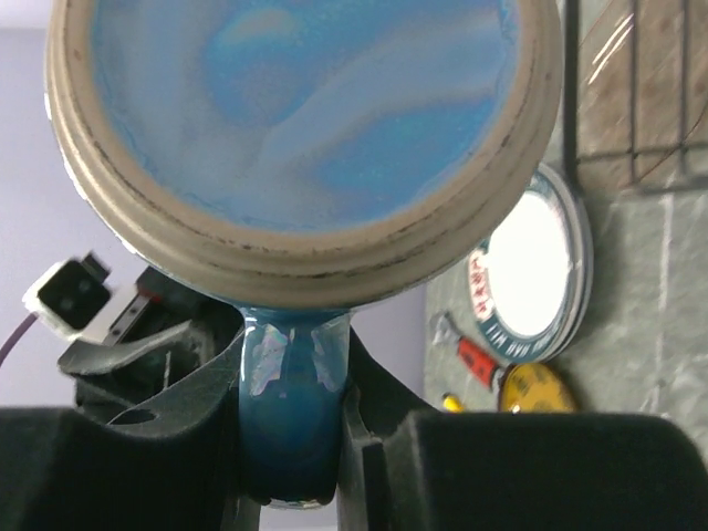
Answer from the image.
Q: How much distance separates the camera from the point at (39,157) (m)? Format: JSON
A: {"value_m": 0.786}
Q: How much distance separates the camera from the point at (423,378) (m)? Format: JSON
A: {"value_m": 0.947}
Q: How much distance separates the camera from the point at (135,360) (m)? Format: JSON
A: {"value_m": 0.270}
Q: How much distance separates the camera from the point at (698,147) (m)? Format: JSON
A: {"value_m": 0.332}
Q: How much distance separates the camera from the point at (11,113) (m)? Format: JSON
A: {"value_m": 0.774}
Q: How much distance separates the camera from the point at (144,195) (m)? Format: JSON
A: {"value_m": 0.073}
